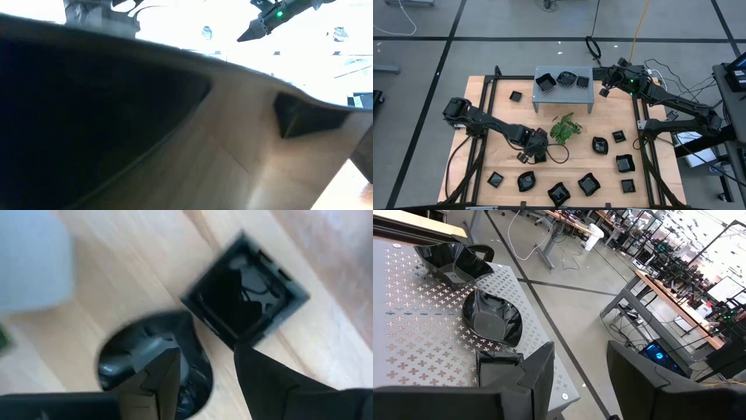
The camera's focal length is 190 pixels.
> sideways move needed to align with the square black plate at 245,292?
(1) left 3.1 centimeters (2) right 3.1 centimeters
(2) right 3.1 centimeters
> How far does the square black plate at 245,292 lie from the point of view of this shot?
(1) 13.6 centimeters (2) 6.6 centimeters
(1) 13.6 centimeters
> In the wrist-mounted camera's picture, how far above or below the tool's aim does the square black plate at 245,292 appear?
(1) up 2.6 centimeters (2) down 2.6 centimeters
(1) up 2.6 centimeters
